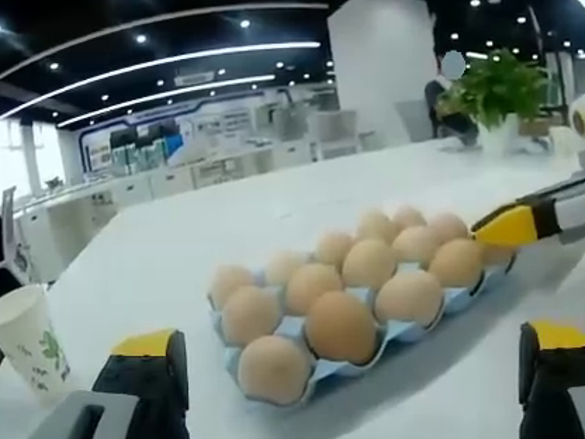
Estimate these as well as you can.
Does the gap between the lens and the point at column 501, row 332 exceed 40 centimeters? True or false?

False.

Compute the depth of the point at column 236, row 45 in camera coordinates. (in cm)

Approximately 451 centimeters.

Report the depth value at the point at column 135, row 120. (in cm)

Approximately 506 centimeters.

